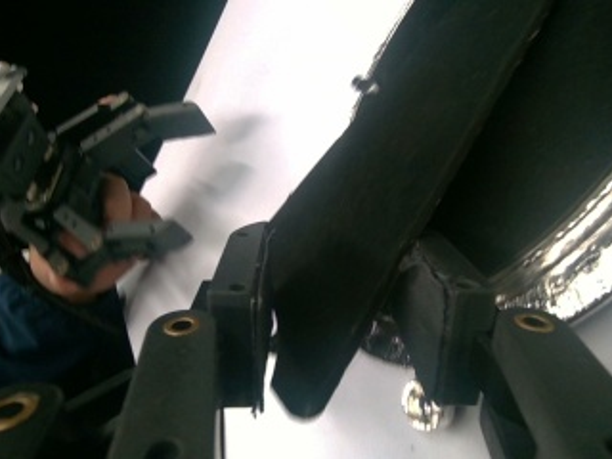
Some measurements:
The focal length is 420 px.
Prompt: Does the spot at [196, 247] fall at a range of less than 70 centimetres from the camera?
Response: Yes.

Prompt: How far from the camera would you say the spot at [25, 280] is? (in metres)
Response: The spot at [25, 280] sits about 0.294 metres away.

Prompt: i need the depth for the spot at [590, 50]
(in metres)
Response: Looks like 0.105 metres.

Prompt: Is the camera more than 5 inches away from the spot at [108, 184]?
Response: Yes.

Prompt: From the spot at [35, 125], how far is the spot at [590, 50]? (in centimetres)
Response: It comes to 26.7 centimetres.

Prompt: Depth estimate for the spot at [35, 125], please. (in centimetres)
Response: The spot at [35, 125] sits about 23.9 centimetres away.

